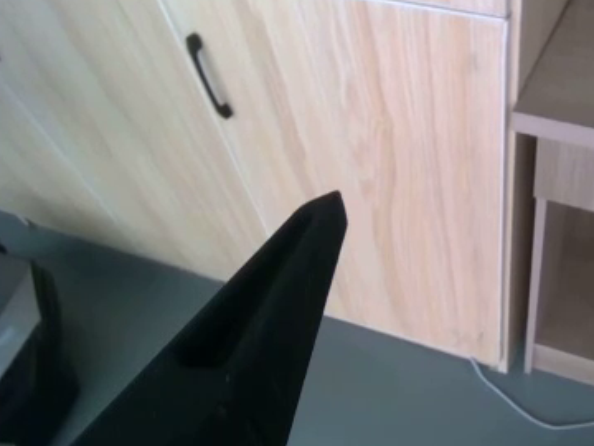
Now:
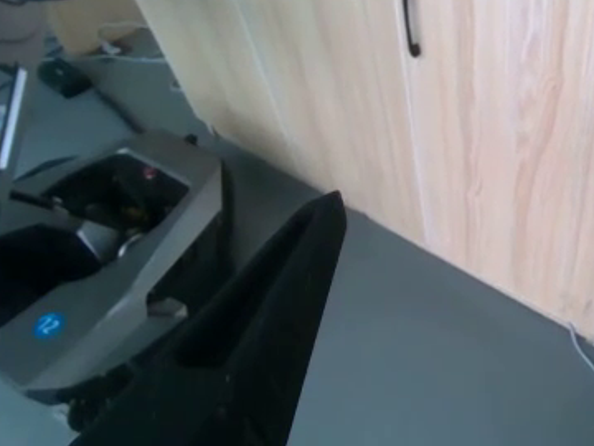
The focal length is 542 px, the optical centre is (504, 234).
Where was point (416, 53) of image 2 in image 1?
[227, 114]
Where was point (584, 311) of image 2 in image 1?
[479, 342]
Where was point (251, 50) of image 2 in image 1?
[38, 130]
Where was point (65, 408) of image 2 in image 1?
out of view
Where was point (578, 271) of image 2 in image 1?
[461, 307]
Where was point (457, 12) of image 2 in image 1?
[259, 65]
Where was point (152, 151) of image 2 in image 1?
out of view
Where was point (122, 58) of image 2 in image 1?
out of view
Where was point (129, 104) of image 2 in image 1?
out of view
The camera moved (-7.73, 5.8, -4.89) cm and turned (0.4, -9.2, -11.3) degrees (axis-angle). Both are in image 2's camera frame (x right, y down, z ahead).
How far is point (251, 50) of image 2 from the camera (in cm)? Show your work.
In image 1: (38, 130)
Lens distortion: too large to triangulate
Depth by eye ≈ 102.1 cm
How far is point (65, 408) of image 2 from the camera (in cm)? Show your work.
In image 1: out of view, so can't triangulate
Depth by eye ≈ 92.2 cm
